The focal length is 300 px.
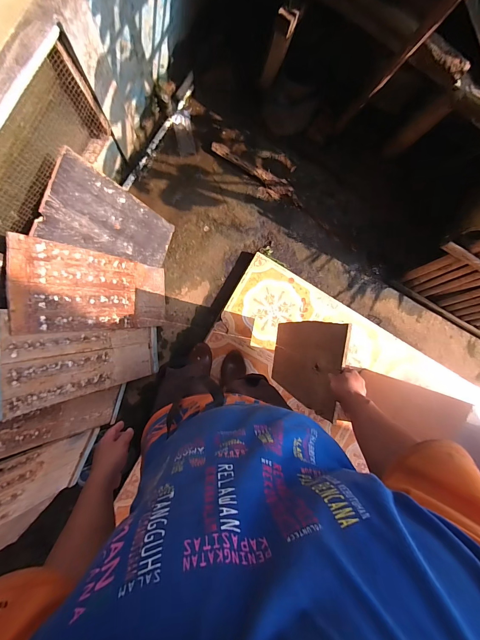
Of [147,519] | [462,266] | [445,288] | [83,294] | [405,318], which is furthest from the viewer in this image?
[405,318]

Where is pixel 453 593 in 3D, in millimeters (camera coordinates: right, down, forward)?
(134, 172, 188)

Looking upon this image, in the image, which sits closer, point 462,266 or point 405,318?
point 462,266

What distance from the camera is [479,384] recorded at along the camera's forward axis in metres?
1.63

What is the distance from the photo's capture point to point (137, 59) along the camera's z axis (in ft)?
3.32

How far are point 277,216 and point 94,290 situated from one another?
2.984 feet

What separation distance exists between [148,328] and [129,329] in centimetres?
12.8

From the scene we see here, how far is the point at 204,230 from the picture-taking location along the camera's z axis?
141.7 cm

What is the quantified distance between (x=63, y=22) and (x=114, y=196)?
0.45 meters

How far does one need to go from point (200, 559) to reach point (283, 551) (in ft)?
0.19

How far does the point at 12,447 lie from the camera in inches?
35.44

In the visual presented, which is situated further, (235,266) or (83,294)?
(235,266)

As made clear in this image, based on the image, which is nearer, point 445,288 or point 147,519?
point 147,519

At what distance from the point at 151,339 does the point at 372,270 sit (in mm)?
1138

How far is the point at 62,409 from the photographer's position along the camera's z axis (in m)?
1.05

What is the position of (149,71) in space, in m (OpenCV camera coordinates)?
(-0.339, -0.931, 1.115)

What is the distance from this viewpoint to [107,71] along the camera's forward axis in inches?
34.84

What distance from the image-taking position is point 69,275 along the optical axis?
37.33 inches

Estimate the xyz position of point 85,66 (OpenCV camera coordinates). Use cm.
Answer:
(-41.5, -67.9, 79.8)

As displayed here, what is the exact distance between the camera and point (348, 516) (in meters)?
0.24

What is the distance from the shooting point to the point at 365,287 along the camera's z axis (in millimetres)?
1519

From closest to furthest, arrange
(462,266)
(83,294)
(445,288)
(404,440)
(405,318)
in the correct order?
(404,440), (83,294), (462,266), (445,288), (405,318)

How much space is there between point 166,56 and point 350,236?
1088 millimetres
